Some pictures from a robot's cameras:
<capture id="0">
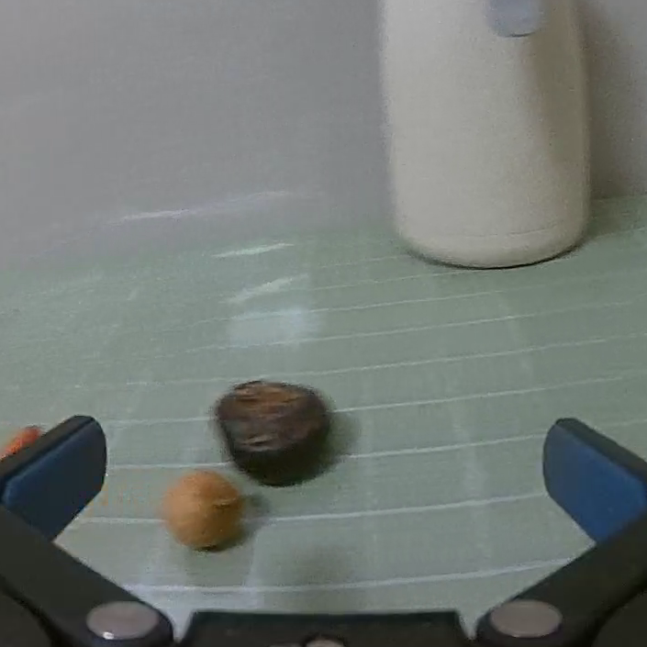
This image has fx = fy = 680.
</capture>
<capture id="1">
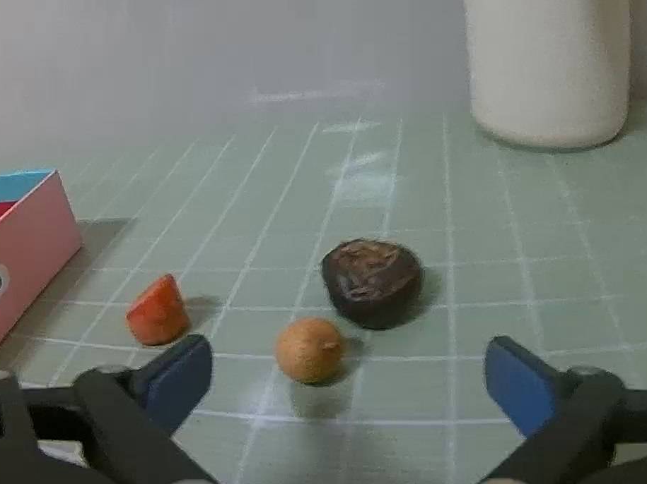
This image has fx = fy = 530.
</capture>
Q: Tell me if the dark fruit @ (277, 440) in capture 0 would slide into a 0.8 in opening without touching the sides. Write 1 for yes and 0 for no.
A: 0
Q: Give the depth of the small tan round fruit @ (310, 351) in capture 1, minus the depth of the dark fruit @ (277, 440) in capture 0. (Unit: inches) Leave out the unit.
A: -1.8
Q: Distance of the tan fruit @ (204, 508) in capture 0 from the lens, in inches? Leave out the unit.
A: 8.3
